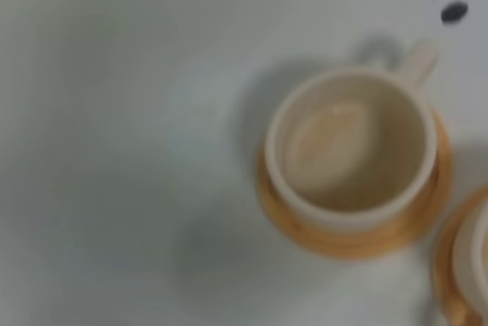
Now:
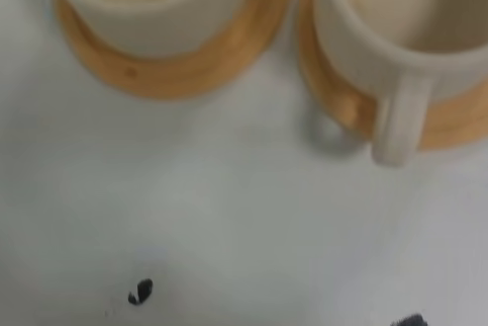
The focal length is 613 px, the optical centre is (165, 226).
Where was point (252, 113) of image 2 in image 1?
[382, 288]
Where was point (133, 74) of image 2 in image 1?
[299, 226]
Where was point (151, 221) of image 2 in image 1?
out of view
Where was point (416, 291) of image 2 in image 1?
out of view
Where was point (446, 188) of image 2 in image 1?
out of view
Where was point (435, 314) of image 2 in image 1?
out of view
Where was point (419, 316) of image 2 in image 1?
out of view
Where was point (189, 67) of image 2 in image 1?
[344, 237]
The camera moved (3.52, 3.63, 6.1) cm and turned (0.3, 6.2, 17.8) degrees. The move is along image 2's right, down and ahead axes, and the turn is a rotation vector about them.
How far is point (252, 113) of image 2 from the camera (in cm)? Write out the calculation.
In image 1: (382, 288)
Lens distortion: small
Without the rotation = (382, 288) rotated by (-0.3, -6.2, -17.8) degrees = (320, 232)
Parallax in y = 232 - 113 = 119 px
Pixels from centre = 232 - 226 = 6 px
Depth = (focal length × move down - pixels from centre × move ahead) / parallax = (613 × 3.63 - 6 × 6.1) / 119 = (2225.19 - 36.6) / 119 = 2188.59 / 119 = 18.4 cm
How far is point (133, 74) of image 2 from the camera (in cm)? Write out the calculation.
In image 1: (299, 226)
Lens distortion: small
Without the rotation = (299, 226) rotated by (-0.3, -6.2, -17.8) degrees = (226, 199)
Parallax in y = 199 - 74 = 125 px
Pixels from centre = 199 - 226 = -27 px
Depth = (focal length × move down - pixels from centre × move ahead) / parallax = (613 × 3.63 - (-27) × 6.1) / 125 = (2225.19 - (-164.7)) / 125 = 2389.89 / 125 = 19.1 cm
